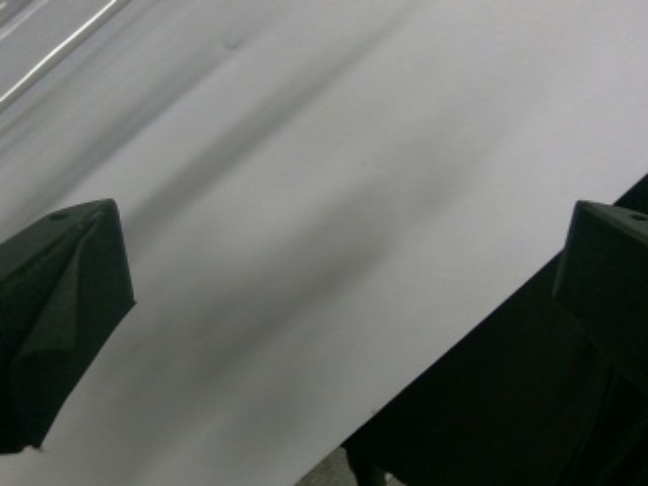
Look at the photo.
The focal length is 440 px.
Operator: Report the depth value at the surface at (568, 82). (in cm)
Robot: Approximately 13.1 centimetres
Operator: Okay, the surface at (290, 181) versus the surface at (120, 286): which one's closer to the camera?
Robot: The surface at (120, 286)
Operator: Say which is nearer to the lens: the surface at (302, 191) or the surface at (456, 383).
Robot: The surface at (302, 191)
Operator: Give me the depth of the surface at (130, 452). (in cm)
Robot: Approximately 12.3 centimetres
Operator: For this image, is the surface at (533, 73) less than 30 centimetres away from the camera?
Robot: Yes
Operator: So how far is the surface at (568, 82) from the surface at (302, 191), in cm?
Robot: Approximately 8.7 centimetres
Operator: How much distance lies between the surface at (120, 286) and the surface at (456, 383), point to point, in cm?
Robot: Approximately 18.7 centimetres
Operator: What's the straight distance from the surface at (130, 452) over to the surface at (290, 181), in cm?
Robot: Approximately 8.9 centimetres
